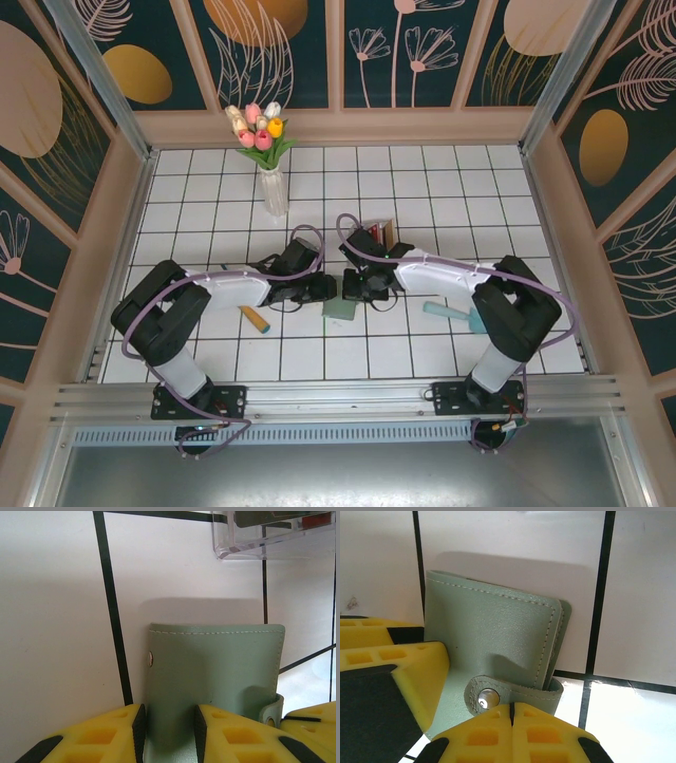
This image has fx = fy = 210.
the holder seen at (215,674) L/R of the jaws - Right.
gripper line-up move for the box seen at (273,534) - Right 0.05 meters, up 0.07 meters.
